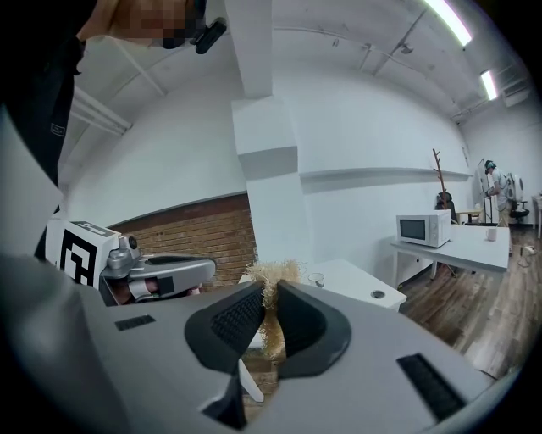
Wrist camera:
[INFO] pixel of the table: (359, 286)
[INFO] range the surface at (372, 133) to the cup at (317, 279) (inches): 56.0
